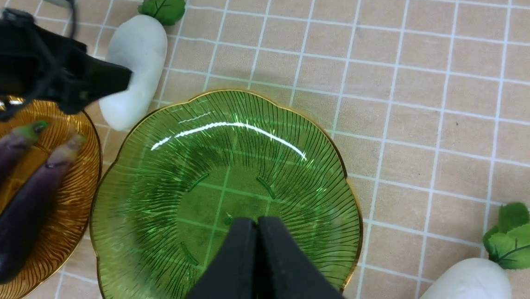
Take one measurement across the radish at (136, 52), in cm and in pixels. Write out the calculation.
Real size: about 5.7 cm
Opposite edges: (110, 43), (164, 62)
Size in pixels = sqrt((164 - 110)^2 + (62 - 43)^2) = 57 px
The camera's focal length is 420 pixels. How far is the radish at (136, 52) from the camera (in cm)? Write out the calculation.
Depth = focal length * real size / size in pixels = 420 * 5.7 / 57 = 42.0 cm
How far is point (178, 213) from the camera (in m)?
0.424
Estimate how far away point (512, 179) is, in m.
0.379
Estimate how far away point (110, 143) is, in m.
0.451
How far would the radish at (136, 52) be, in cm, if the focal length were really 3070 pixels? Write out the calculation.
Depth = focal length * real size / size in pixels = 3070 * 5.7 / 57 = 307.0 cm
